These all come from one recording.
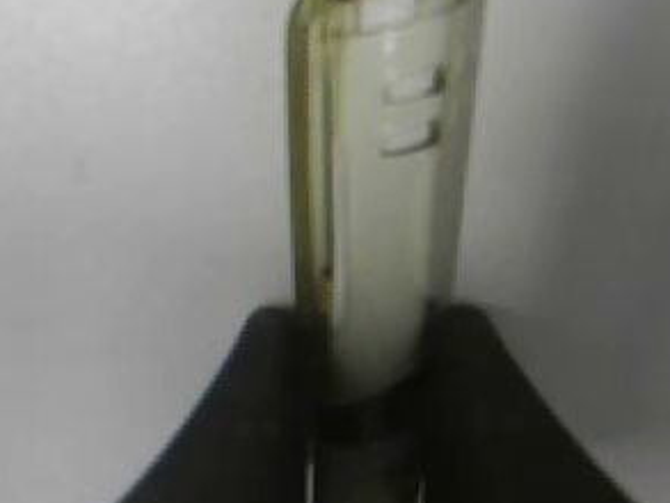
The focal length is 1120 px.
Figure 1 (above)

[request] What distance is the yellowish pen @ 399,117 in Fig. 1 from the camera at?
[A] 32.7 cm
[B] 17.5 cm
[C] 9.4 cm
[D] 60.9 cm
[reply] [C] 9.4 cm
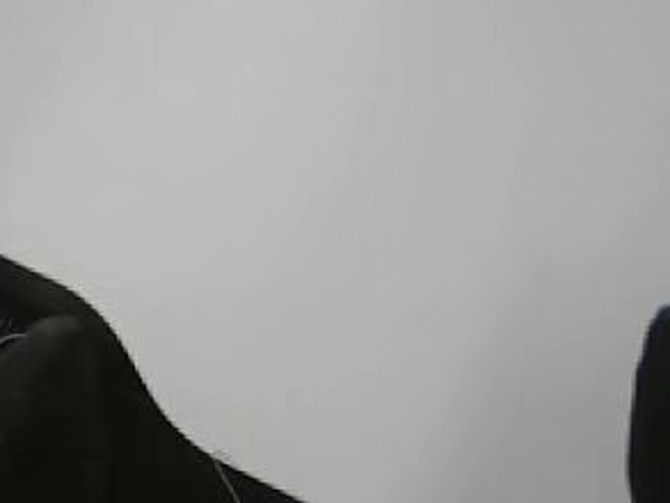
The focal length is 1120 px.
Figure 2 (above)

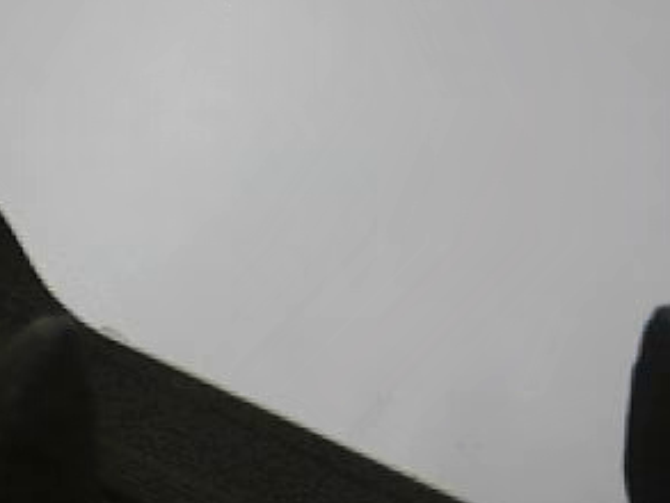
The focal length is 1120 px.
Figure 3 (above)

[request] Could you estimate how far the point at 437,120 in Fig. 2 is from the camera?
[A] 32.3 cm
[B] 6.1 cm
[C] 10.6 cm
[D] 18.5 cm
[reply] [A] 32.3 cm
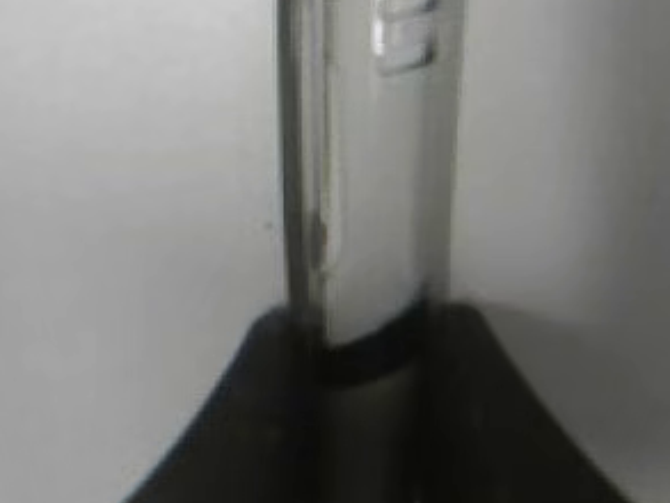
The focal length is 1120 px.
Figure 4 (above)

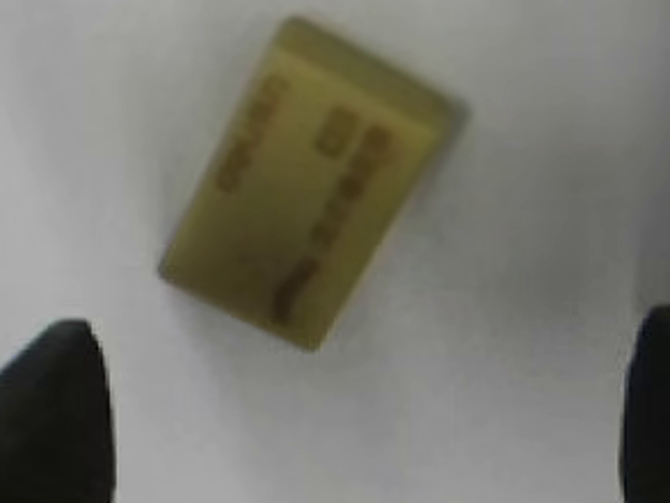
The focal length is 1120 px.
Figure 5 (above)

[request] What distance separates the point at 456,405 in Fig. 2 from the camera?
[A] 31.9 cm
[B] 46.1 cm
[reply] [A] 31.9 cm
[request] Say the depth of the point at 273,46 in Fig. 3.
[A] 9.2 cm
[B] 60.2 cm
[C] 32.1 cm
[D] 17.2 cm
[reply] [C] 32.1 cm
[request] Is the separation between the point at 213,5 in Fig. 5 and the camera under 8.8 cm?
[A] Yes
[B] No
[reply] [B] No
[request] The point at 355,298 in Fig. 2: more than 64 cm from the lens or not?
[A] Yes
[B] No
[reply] [B] No
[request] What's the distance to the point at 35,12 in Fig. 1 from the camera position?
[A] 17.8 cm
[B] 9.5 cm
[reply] [B] 9.5 cm
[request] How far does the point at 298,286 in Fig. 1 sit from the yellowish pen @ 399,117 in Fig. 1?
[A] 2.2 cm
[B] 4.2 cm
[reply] [A] 2.2 cm
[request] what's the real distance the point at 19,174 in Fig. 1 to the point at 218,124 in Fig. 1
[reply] 1.9 cm
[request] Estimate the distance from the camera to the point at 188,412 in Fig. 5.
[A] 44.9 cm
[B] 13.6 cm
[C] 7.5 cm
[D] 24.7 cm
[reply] [B] 13.6 cm
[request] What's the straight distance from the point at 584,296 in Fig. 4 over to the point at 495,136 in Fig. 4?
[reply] 1.9 cm
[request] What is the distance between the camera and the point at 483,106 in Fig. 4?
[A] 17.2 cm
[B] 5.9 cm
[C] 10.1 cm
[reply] [C] 10.1 cm
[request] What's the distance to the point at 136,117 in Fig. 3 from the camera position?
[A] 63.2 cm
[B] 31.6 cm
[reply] [B] 31.6 cm
